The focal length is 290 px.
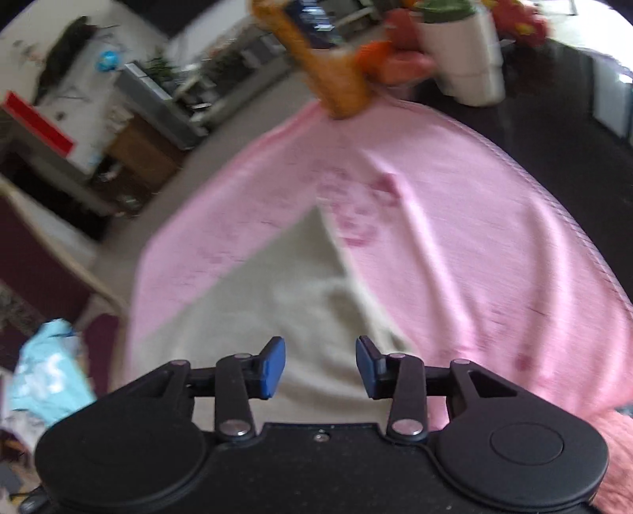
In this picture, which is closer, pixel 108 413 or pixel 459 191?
pixel 108 413

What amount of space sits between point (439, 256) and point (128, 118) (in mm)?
2385

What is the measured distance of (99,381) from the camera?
450mm

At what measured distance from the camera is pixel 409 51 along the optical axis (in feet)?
1.08

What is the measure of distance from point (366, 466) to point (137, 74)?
248.2 centimetres

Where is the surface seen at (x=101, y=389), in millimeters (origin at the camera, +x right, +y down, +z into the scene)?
(-450, 235, 441)

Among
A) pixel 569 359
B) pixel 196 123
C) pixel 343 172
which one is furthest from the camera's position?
pixel 196 123

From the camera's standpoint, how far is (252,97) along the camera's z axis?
6.402 ft

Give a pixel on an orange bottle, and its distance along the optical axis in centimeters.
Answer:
(325,75), 36.4 centimeters

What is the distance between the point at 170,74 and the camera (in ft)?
5.38

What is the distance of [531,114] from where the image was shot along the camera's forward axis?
0.826ft

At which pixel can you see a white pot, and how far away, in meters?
[467, 59], 0.245 meters

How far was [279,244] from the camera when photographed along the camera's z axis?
0.37 meters

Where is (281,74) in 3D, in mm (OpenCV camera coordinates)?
(-324, -1543, 1897)

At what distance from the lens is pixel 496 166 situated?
254 mm

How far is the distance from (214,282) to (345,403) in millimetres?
266

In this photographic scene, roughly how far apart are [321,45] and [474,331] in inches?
15.86

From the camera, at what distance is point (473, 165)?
269mm

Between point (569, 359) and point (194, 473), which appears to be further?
point (569, 359)
